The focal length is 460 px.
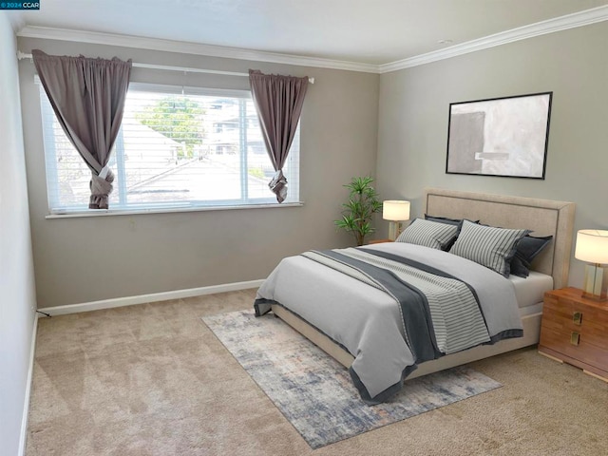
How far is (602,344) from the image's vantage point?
3.14 m

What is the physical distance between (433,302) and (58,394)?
2.48m

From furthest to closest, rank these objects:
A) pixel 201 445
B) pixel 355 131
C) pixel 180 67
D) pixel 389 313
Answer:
pixel 355 131
pixel 180 67
pixel 389 313
pixel 201 445

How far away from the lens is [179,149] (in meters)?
4.73

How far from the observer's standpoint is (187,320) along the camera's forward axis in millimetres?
4246

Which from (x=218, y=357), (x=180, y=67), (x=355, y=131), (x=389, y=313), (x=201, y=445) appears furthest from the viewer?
(x=355, y=131)

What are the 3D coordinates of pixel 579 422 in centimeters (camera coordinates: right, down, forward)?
(160, 112, 269)

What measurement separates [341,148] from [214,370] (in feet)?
10.4

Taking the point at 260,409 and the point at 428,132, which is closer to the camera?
the point at 260,409

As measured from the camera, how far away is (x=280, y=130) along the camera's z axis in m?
5.05

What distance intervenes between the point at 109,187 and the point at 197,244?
106 centimetres

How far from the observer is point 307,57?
5.09m

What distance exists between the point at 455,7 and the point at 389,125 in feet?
7.55

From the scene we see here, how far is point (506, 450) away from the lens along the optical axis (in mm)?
2422

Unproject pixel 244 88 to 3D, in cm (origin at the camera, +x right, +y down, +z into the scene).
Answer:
(-63, -147, 492)

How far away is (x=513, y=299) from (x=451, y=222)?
1.15 m

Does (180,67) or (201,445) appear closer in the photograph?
(201,445)

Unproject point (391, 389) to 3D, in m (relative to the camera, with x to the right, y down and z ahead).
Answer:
(0.54, 0.99, 2.84)

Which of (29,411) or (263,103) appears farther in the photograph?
(263,103)

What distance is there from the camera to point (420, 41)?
4.30 metres

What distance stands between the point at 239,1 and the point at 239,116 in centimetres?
185

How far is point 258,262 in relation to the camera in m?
5.30

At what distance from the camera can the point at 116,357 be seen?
3.49 meters
